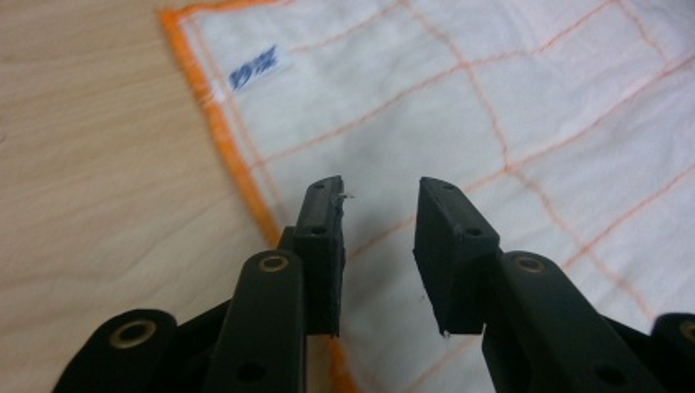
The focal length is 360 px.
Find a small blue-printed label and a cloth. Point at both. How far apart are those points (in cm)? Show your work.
Small blue-printed label: pixel (254, 69), depth ≈ 15.4 cm
Cloth: pixel (517, 99), depth ≈ 15.6 cm
Difference across the image ≈ 11.5 cm
Depth difference = 15.6 − 15.4 = 0.2 cm
Straight-line distance = √(difference across the image² + depth difference²) = √(11.5² + 0.2²) = 11.5 cm
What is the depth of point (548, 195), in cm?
13.8
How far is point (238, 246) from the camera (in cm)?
12.4
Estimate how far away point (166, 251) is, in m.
0.122
